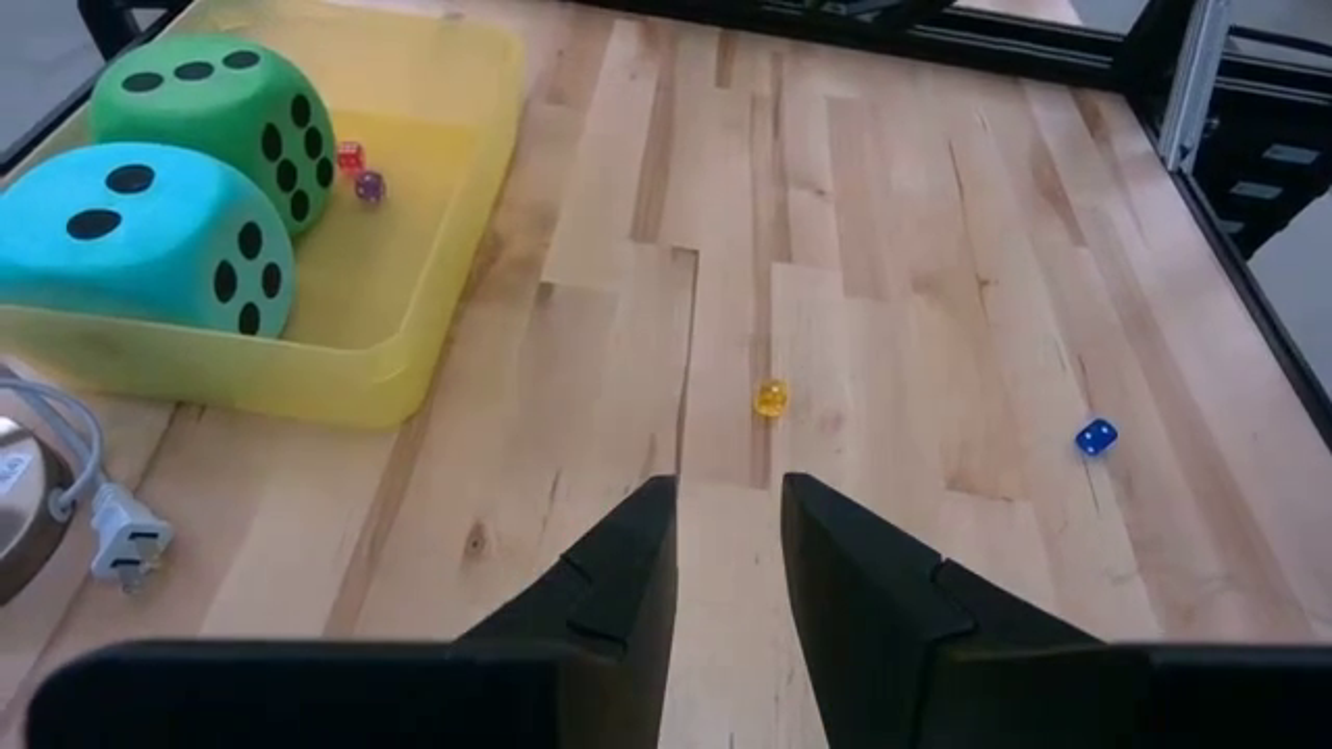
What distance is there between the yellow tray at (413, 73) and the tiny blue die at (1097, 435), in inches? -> About 17.6 in
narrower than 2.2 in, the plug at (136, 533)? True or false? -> True
